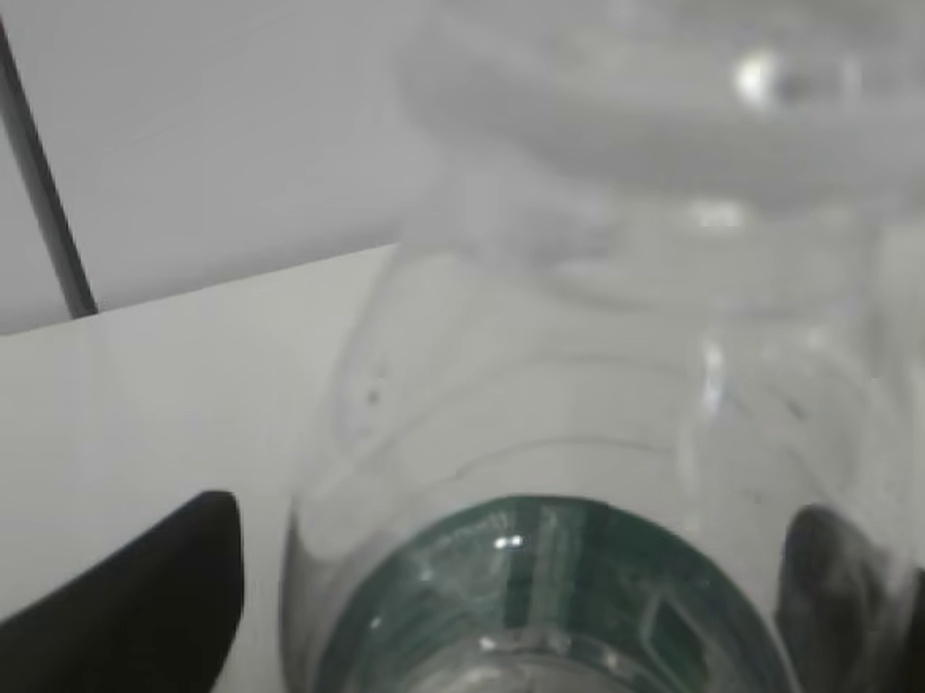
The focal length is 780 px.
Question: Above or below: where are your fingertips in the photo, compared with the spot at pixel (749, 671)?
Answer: Above.

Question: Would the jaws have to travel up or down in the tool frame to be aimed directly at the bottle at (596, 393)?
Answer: Down.

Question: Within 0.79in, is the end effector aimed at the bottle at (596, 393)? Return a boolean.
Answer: False

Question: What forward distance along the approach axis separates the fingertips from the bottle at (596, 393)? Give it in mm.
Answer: 123mm.

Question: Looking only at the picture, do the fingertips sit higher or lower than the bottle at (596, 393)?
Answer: Lower.

